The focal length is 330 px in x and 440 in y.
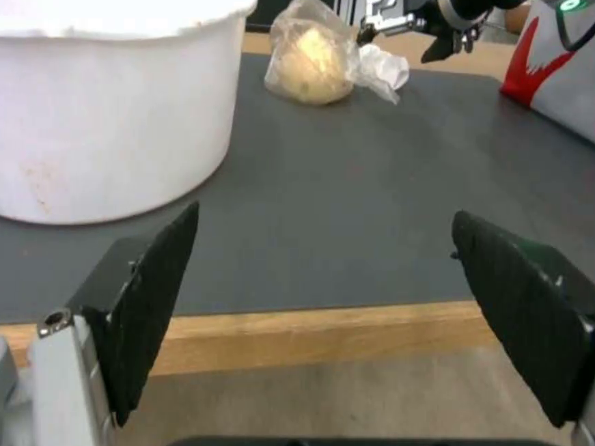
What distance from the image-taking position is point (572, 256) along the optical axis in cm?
23.1

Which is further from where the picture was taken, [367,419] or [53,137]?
[367,419]

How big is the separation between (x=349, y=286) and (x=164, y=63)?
0.132 metres

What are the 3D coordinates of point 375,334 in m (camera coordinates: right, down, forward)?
(0.042, 0.045, 0.182)

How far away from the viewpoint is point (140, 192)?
194mm

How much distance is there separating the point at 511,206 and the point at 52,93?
1.016 feet

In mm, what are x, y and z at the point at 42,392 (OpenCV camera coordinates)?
(-47, 24, 61)

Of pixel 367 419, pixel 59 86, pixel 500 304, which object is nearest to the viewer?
pixel 500 304

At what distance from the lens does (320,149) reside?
299 millimetres

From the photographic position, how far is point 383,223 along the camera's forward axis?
235mm

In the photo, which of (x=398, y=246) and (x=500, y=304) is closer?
(x=500, y=304)

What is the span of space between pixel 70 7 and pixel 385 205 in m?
0.299

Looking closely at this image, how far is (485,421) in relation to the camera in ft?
3.306

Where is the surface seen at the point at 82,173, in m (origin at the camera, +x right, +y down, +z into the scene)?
(-0.112, -0.020, 0.172)

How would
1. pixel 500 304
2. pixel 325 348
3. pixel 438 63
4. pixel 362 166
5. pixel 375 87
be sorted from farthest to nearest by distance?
1. pixel 438 63
2. pixel 375 87
3. pixel 362 166
4. pixel 325 348
5. pixel 500 304

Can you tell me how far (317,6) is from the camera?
370 mm

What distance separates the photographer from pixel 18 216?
18.4cm

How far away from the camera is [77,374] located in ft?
0.211

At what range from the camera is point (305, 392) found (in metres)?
1.006

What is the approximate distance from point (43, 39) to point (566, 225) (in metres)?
0.343

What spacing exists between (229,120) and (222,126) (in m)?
0.012

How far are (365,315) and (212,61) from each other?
13.7cm

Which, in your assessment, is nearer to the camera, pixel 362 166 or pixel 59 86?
pixel 59 86
